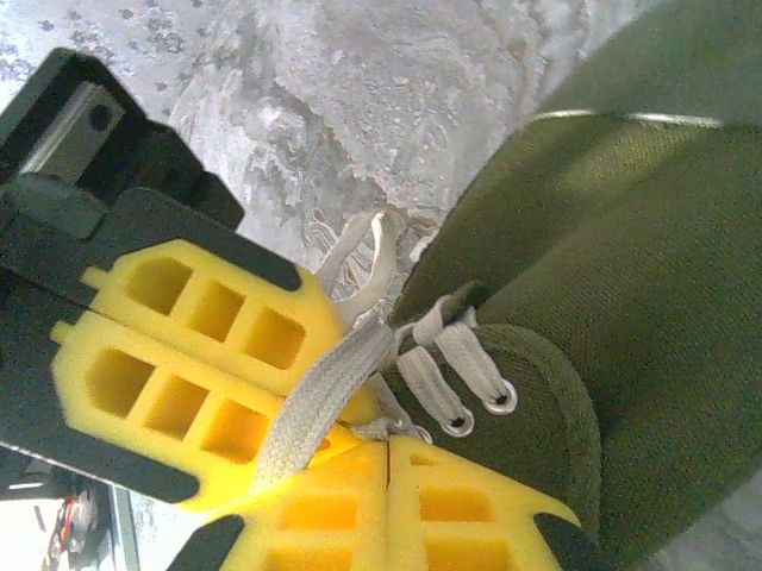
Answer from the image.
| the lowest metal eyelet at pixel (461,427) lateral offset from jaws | 16 mm right |
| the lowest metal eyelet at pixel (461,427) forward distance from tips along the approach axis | 9 mm |
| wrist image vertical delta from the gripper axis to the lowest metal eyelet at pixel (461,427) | 1 mm up |
